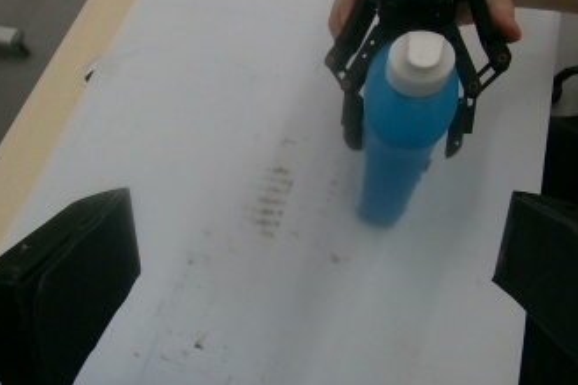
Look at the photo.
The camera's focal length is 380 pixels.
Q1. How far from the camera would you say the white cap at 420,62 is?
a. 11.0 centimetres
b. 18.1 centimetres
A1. b

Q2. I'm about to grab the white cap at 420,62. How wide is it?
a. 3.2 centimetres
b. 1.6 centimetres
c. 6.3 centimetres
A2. a

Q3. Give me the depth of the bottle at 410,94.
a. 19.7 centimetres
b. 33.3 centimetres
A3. a

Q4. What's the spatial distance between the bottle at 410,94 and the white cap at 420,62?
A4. 1.9 centimetres.

